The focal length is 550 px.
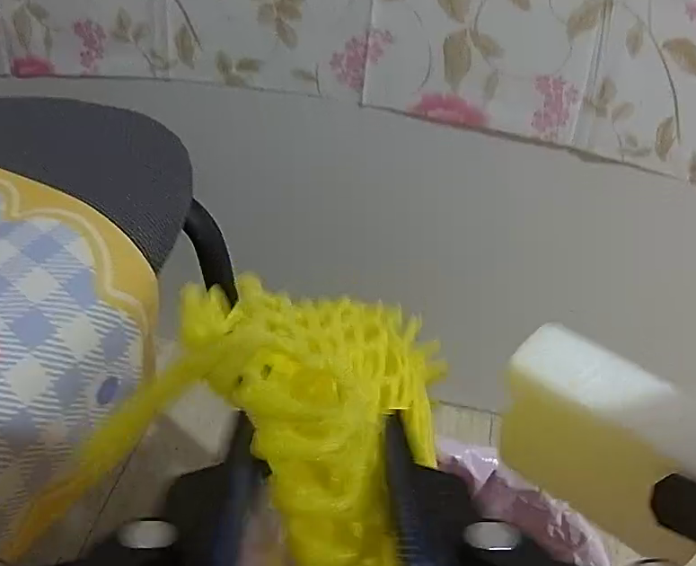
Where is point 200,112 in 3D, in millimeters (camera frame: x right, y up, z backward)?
(-158, 186, -567)

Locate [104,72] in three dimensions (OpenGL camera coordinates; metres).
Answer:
(-0.273, 0.241, -0.553)

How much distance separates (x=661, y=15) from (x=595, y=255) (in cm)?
26.9

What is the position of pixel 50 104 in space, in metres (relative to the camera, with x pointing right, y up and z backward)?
(-0.210, 0.129, -0.339)

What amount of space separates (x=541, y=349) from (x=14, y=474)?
203mm

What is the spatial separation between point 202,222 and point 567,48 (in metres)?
0.364

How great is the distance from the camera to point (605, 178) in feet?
1.688

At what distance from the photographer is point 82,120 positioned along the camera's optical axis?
31.8cm

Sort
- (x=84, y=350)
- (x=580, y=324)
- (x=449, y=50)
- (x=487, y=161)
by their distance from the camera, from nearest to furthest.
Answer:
(x=84, y=350)
(x=449, y=50)
(x=487, y=161)
(x=580, y=324)

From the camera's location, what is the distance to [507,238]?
0.584 metres

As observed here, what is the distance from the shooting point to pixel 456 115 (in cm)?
51.3

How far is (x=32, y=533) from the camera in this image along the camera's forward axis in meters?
0.194

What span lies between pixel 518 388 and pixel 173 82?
505 mm

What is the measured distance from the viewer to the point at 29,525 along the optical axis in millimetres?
190

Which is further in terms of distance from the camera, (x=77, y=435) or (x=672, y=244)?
(x=672, y=244)

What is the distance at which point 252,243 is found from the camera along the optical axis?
2.176 feet

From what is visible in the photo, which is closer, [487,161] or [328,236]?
[487,161]

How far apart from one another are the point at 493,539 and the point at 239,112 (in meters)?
0.547

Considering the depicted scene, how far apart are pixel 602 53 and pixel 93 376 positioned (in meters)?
0.482

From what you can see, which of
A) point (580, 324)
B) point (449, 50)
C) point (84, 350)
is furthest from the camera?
point (580, 324)

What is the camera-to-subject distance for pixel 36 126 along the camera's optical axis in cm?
31.1

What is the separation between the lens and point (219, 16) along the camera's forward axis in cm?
49.5

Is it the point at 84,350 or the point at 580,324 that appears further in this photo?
the point at 580,324
